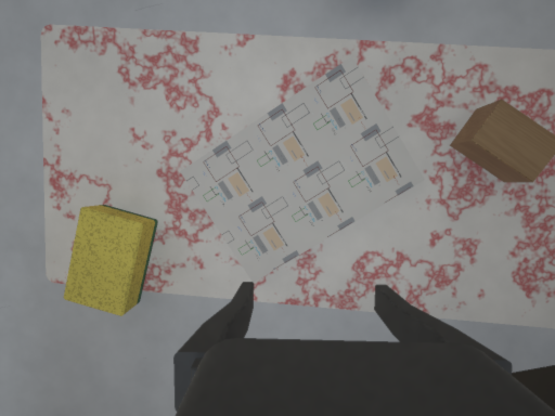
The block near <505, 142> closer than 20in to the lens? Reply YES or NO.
YES
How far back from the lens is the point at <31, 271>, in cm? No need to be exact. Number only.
31
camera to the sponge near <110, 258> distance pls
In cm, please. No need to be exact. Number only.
27
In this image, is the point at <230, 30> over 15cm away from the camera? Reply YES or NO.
YES
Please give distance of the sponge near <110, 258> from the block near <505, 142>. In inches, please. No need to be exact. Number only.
16
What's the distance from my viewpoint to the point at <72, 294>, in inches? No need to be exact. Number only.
11
